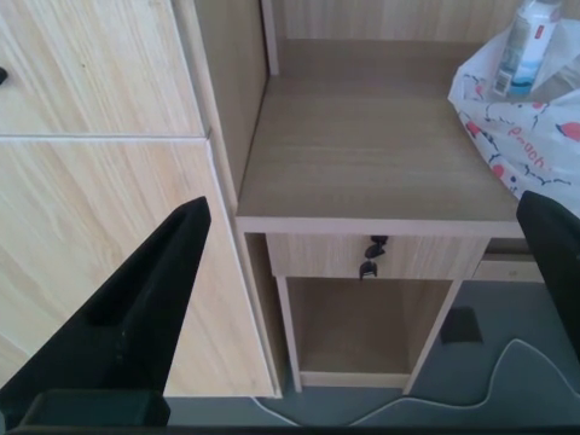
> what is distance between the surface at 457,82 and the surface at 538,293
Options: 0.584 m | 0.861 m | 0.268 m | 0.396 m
0.861 m
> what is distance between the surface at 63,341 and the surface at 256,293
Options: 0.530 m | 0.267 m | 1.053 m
0.530 m
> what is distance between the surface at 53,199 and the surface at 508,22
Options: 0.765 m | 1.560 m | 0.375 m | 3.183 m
0.765 m
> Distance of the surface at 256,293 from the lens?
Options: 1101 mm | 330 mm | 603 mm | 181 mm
603 mm
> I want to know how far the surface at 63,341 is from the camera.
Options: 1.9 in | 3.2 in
3.2 in
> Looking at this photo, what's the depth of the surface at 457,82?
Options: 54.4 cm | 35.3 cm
54.4 cm
